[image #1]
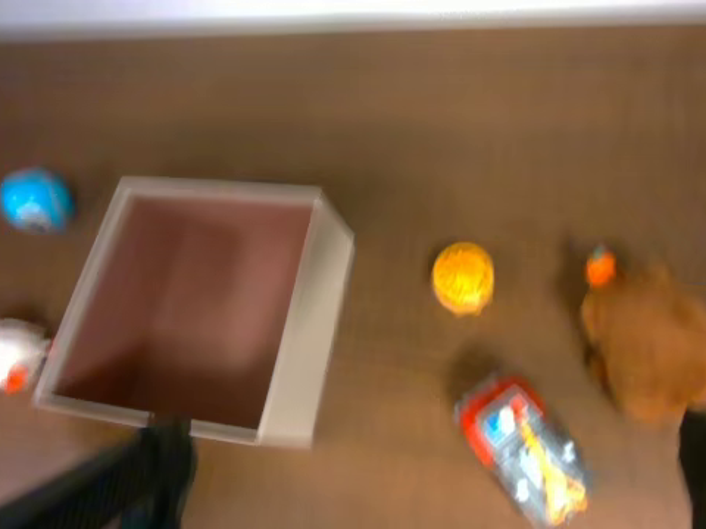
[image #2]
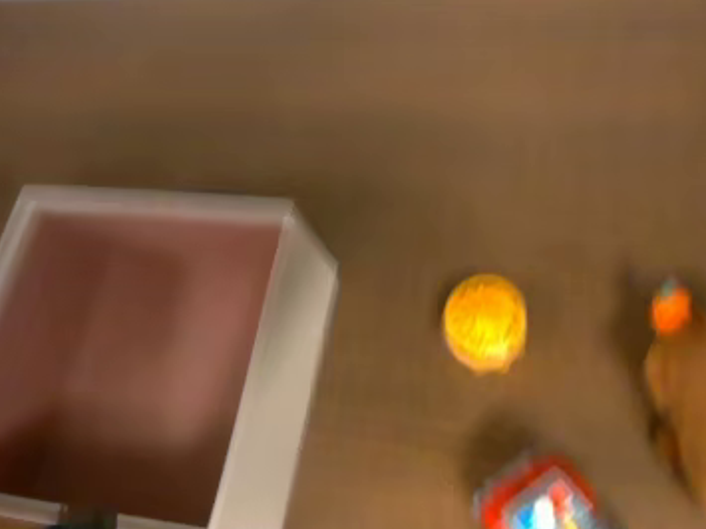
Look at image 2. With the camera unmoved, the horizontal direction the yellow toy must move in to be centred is left.
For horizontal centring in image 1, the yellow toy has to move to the left.
